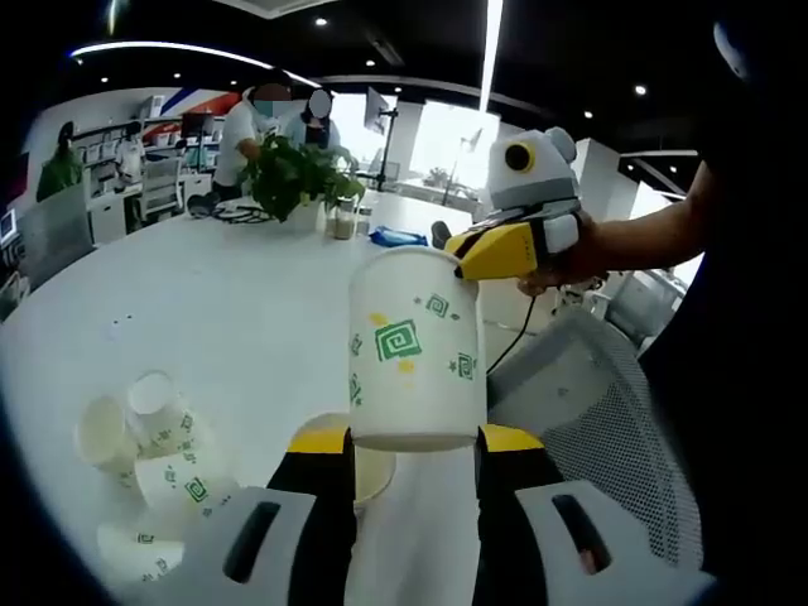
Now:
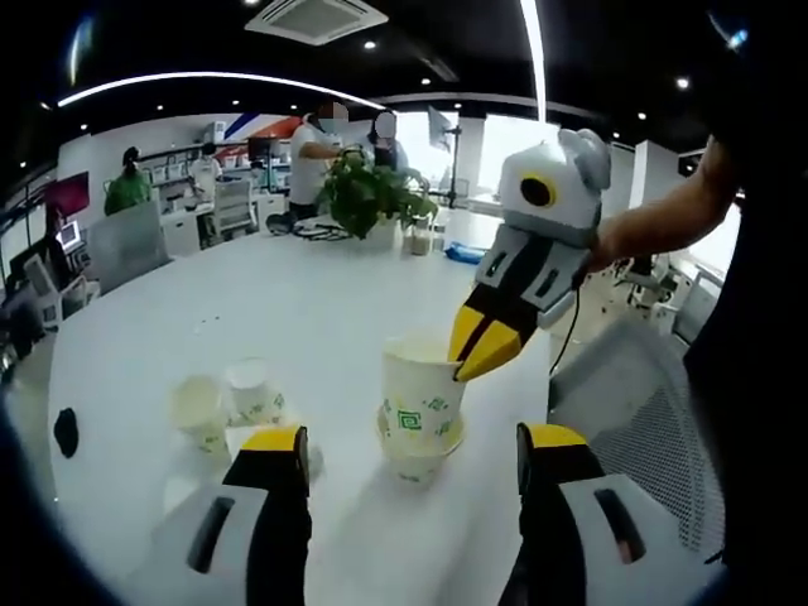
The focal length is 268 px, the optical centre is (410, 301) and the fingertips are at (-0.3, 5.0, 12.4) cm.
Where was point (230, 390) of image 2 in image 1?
[135, 415]
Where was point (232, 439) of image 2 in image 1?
[143, 473]
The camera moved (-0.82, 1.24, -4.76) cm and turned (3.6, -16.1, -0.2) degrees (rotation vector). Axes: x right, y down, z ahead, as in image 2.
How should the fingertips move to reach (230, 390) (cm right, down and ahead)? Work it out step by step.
Same point in image 1: (135, 415)
Lens distortion: too large to triangulate
Depth by eye: about 20.9 cm
Right of the camera: about -17.7 cm
Down from the camera: about 8.7 cm
Offset = (right, down, depth) - fingertips = (-17.7, 8.7, 20.9) - (-0.3, 5.0, 12.4) = (-17.4, 3.7, 8.5) cm
If I closed now, would that point be between the fingertips? no
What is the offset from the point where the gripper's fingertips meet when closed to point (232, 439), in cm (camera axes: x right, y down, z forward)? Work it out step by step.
Same point in image 1: (143, 473)
Lens distortion: too large to triangulate
Depth by eye: about 17.2 cm
Right of the camera: about -15.5 cm
Down from the camera: about 12.1 cm
Offset = (right, down, depth) - fingertips = (-15.5, 12.1, 17.2) - (-0.3, 5.0, 12.4) = (-15.2, 7.1, 4.8) cm
If I closed now, would that point be between the fingertips? no
